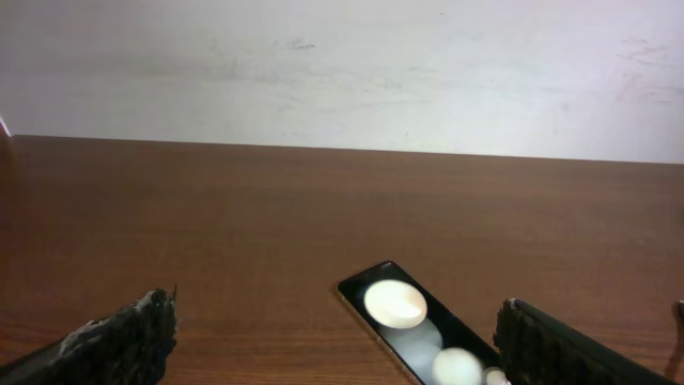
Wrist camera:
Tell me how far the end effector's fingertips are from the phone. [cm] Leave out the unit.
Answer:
22.1
